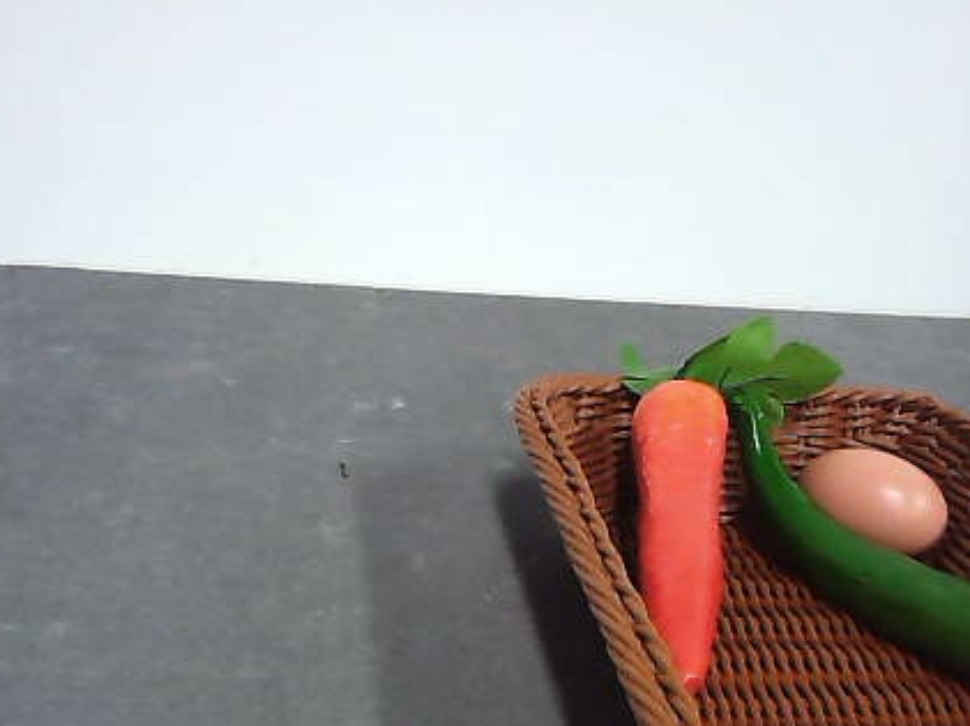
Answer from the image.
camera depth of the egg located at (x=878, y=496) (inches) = 16.2
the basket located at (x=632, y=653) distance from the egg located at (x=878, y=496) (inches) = 7.4
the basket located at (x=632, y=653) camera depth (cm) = 27.4
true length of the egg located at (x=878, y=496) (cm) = 5.7
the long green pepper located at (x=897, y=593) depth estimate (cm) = 37.1
